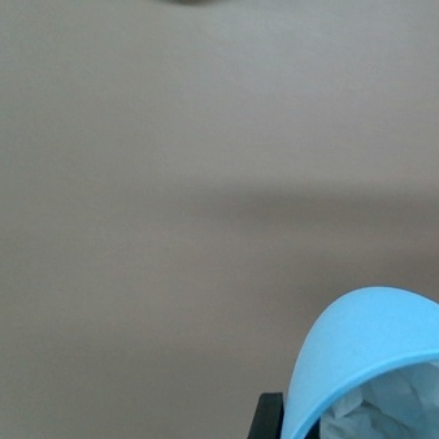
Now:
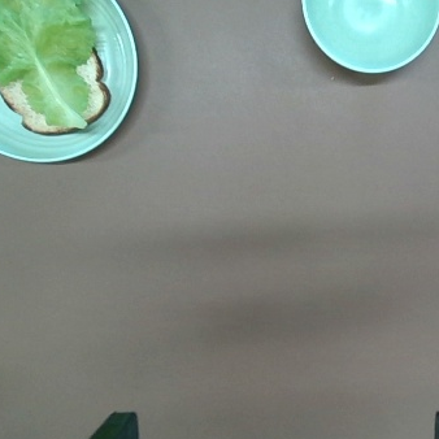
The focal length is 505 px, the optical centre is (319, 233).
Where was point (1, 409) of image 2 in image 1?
out of view
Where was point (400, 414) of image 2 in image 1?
[217, 429]
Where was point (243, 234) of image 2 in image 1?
[20, 187]
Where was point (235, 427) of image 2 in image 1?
[15, 420]
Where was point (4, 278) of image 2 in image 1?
out of view
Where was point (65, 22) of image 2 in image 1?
out of view
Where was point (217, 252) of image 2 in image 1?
out of view
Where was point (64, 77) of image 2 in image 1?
out of view
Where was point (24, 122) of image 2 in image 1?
out of view
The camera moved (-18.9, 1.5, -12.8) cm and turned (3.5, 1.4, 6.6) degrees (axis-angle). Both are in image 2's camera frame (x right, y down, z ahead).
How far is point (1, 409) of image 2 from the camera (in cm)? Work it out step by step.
Same point in image 1: out of view, so can't triangulate
Depth ≈ 57.9 cm
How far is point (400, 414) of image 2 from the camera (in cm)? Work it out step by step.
Same point in image 1: (217, 429)
Lens distortion: small
Without the rotation = (217, 429) rotated by (-3.5, -1.4, -6.6) degrees = (227, 478)
Shift in x = 227 − 400 = -173 px
Pixels from centre = 227 − 319 = -92 px
Depth = (focal length × move right − pixels from centre × move ahead) ÷ shift = (505 × (-18.9) − (-92) × (-12.8)) ÷ (-173) = (-9544.5 − 1177.6) ÷ (-173) = -10722.1 ÷ (-173) = 62.0 cm
